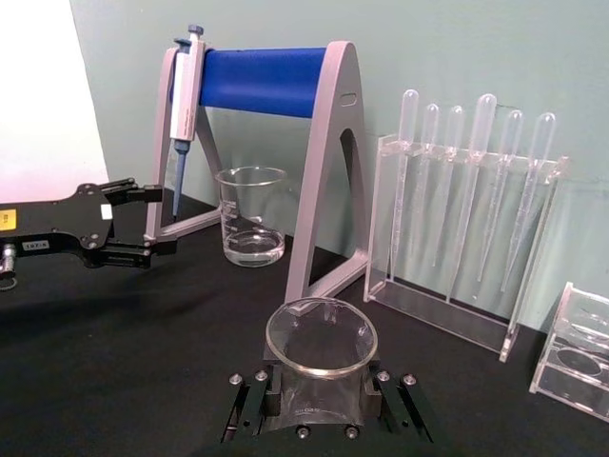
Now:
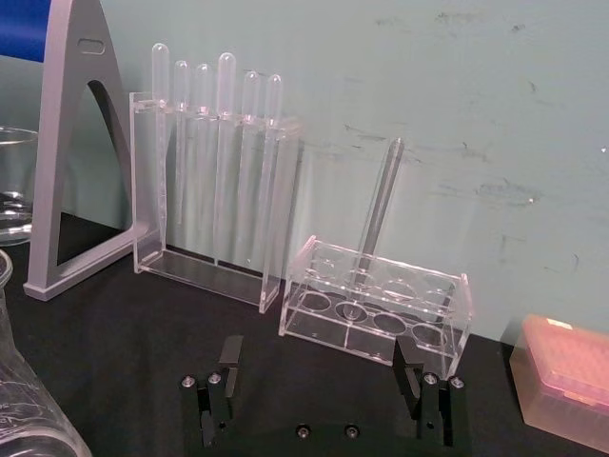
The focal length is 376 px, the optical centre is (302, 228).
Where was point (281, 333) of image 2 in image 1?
[532, 390]
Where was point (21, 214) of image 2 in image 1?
[264, 239]
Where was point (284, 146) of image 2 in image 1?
[551, 187]
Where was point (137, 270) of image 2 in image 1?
[366, 299]
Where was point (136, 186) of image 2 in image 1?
[375, 222]
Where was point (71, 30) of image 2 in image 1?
[337, 89]
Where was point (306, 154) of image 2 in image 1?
[563, 191]
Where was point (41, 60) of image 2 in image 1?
[307, 116]
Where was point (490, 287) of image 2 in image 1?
out of view
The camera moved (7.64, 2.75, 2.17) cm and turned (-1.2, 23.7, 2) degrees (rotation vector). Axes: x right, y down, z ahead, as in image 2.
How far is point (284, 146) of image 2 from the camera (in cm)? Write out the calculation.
In image 1: (551, 187)
Lens distortion: small
Without the rotation = (551, 187) rotated by (1.2, -23.7, -2) degrees = (366, 181)
Shift in x = 366 - 284 = 82 px
Pixels from centre = 366 - 302 = 64 px
Depth = (focal length * move right - pixels from centre * move ahead) / shift = (376 * 7.64 - 64 * 2.17) / 82 = (2872.64 - 138.88) / 82 = 2733.76 / 82 = 33.3 cm
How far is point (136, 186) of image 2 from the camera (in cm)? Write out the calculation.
In image 1: (375, 222)
Lens distortion: small
Without the rotation = (375, 222) rotated by (1.2, -23.7, -2) degrees = (217, 214)
Shift in x = 217 - 136 = 81 px
Pixels from centre = 217 - 302 = -85 px
Depth = (focal length * move right - pixels from centre * move ahead) / shift = (376 * 7.64 - (-85) * 2.17) / 81 = (2872.64 - (-184.45)) / 81 = 3057.09 / 81 = 37.7 cm
